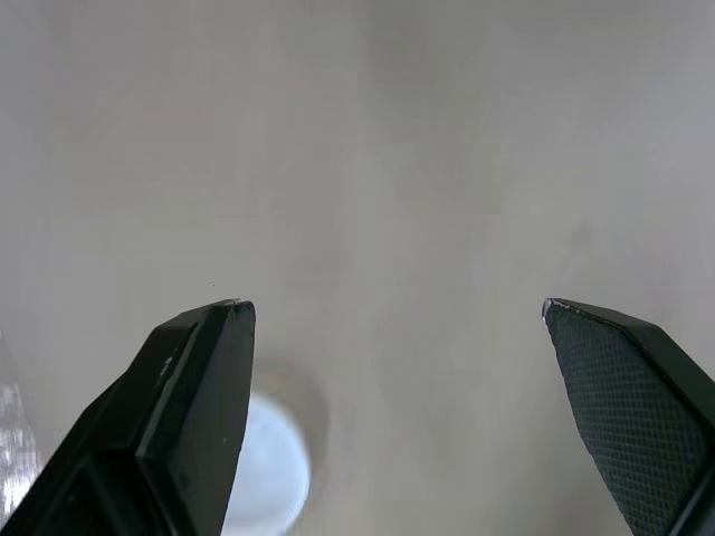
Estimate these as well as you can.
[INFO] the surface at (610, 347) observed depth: 7.7 cm.
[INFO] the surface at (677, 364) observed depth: 6.7 cm.
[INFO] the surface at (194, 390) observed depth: 6.3 cm.
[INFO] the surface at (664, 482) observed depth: 6.3 cm.
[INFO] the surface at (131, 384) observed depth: 6.2 cm.
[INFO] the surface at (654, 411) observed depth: 6.6 cm.
